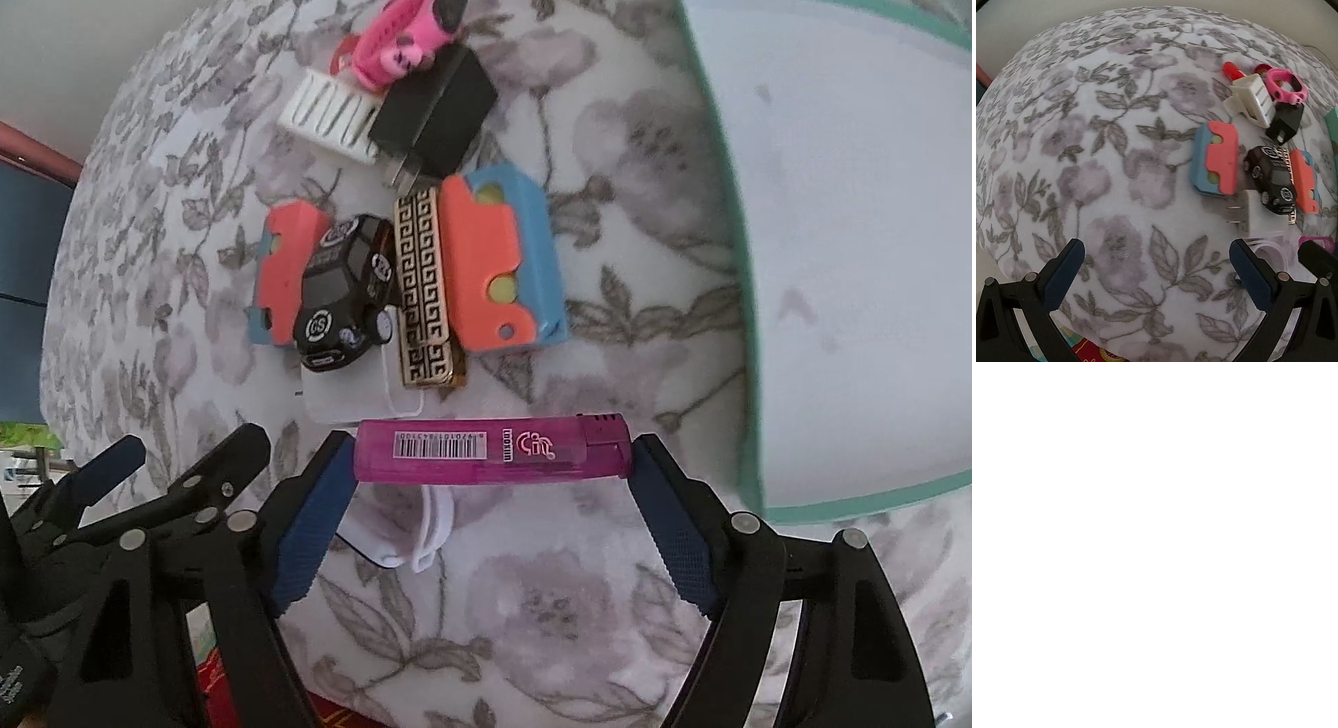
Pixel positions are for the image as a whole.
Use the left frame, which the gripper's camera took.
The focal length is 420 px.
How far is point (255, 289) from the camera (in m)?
0.18
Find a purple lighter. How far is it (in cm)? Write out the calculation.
Position in the image: (492, 449)
Opposite edges: (491, 419), (494, 484)
Size in pixels = √((494 - 491)² + (484 - 419)²) = 65 px
Real size ≈ 1.8 cm
Depth = focal length × real size / size in pixels = 420 × 1.8 / 65 = 11.6 cm
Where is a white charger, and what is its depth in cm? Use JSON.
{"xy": [353, 395], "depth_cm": 14.5}
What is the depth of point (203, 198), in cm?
24.4
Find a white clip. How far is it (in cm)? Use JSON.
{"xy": [332, 116], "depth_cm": 15.6}
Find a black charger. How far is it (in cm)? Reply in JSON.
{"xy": [435, 116], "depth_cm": 14.6}
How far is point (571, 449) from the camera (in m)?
0.11
